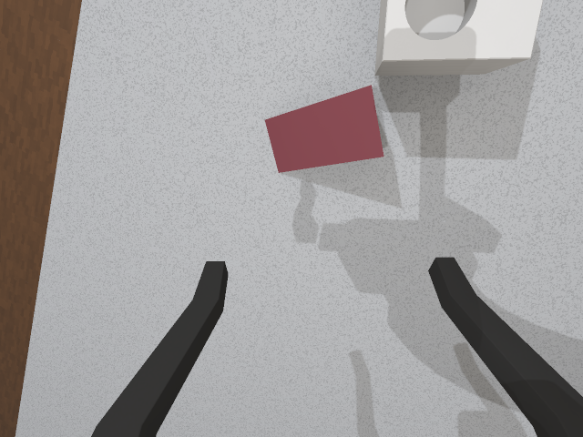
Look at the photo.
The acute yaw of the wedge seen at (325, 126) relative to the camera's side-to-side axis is 14°.
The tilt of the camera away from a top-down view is 20°.
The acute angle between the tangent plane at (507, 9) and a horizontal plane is 0°.
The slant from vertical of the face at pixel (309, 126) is 60°.
